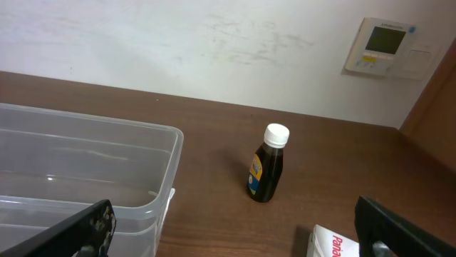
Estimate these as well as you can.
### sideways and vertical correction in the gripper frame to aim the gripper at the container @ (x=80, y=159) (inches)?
Left by 7.5 in, down by 3.5 in

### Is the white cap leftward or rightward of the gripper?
Right

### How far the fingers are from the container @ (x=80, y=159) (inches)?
Approx. 10.9 in

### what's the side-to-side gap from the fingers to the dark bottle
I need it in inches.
Right by 2.1 in

